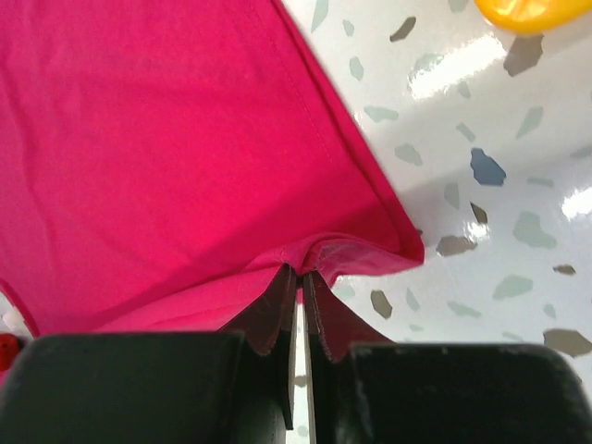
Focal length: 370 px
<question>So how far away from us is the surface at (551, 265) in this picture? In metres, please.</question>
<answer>0.176 m</answer>
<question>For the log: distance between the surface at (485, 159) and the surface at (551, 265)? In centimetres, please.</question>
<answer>6.1 cm</answer>
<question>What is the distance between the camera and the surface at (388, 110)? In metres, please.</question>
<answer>0.189 m</answer>
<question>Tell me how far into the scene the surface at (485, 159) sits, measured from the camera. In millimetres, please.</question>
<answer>175 mm</answer>
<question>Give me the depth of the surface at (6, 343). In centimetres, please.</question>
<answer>56.1 cm</answer>
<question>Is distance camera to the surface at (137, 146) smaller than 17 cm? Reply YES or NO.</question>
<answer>NO</answer>
